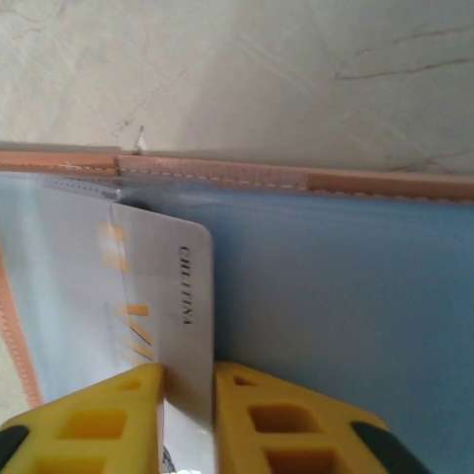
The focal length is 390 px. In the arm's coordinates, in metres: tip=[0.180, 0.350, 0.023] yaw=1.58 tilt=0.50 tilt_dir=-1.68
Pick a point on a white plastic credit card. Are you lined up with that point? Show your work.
White plastic credit card: pixel (167, 286)
Where the gripper would land: (187, 384)
Error right in the image ~ -0.004 m
Error up in the image ~ 0.026 m
Image right, in the arm's axes = (cos(yaw), sin(yaw)) = (cos(1.58), sin(1.58)) = (-0.009, 1.000)
Image up, in the arm's axes = (-sin(yaw), cos(yaw)) = (-1.000, -0.009)
Move = error right * image right + error up * image up = -0.004 * (-0.009, 1.000) + 0.026 * (-1.000, -0.009) = (-0.026, -0.004) m
Target = tip + move = (0.180, 0.350) + (-0.026, -0.004) = (0.154, 0.346) m
Length of the move = sqrt((-0.026)**2 + (-0.004)**2) = 0.026 m
Lined up (within 0.02 m)? 0.026 >= 0.02, so no
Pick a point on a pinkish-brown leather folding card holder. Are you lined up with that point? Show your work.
Pinkish-brown leather folding card holder: pixel (215, 177)
Where the gripper would land: (187, 384)
Error right in the image ~ 0.002 m
Error up in the image ~ 0.049 m
Image right, in the arm's axes = (cos(yaw), sin(yaw)) = (cos(1.58), sin(1.58)) = (-0.009, 1.000)
Image up, in the arm's axes = (-sin(yaw), cos(yaw)) = (-1.000, -0.009)
Move = error right * image right + error up * image up = 0.002 * (-0.009, 1.000) + 0.049 * (-1.000, -0.009) = (-0.049, 0.002) m
Target = tip + move = (0.180, 0.350) + (-0.049, 0.002) = (0.131, 0.352) m
Length of the move = sqrt((-0.049)**2 + 0.002**2) = 0.049 m
Lined up (within 0.02 m)? 0.049 >= 0.02, so no
